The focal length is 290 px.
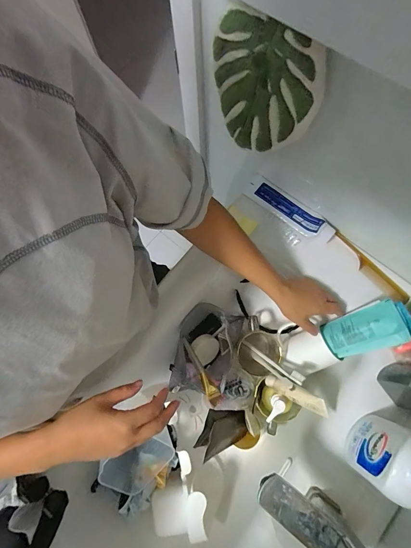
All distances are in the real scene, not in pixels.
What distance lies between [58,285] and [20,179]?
79 millimetres

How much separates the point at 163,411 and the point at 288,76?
0.439 meters

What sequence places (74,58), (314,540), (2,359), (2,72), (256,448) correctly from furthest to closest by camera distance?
(256,448)
(314,540)
(2,359)
(74,58)
(2,72)

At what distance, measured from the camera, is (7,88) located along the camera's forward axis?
16.2 cm

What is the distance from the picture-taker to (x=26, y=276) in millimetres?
200

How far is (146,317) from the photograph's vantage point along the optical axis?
416mm

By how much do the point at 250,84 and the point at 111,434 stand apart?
478mm

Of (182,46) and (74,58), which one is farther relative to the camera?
(182,46)

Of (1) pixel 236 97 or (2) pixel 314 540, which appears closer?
(2) pixel 314 540

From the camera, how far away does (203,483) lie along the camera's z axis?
0.565 meters

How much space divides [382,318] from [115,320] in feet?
1.415

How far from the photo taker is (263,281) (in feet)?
1.486

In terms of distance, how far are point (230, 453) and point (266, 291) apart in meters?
0.362

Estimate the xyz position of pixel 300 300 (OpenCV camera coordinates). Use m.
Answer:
(0.154, 0.043, 0.464)

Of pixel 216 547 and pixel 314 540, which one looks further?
pixel 216 547

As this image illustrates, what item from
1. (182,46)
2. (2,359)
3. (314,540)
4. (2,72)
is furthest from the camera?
(182,46)

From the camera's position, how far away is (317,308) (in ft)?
1.550

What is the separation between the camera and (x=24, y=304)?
205mm

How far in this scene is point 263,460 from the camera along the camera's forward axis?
55.2 centimetres

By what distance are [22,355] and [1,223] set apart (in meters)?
0.105

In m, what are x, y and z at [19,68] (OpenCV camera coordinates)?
(-0.106, -0.117, 0.162)

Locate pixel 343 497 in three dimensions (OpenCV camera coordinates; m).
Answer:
(0.222, 0.358, 0.457)

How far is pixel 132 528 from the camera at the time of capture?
500mm
